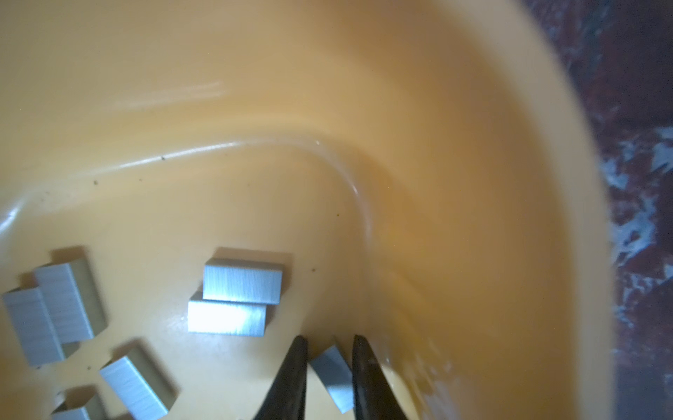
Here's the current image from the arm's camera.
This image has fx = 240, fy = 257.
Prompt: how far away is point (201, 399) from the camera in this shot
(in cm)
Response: 9.7 cm.

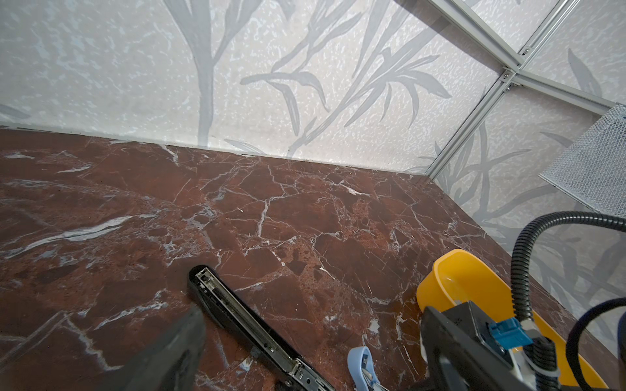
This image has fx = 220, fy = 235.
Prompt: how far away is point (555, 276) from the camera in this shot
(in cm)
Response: 58.9 cm.

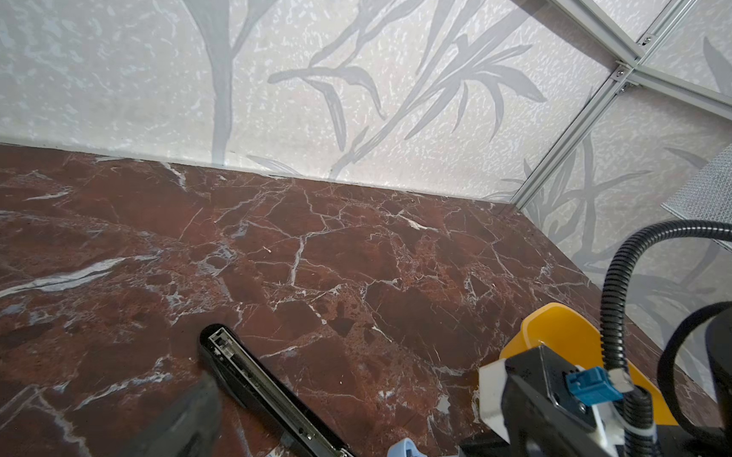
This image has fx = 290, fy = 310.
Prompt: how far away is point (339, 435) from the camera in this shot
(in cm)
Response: 24.3 cm.

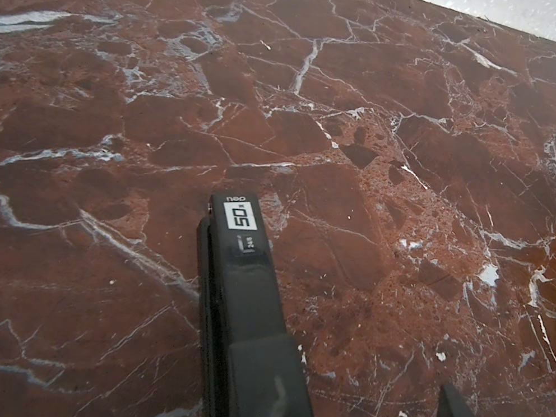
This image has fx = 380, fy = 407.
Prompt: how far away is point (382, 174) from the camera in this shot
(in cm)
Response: 28.7 cm.

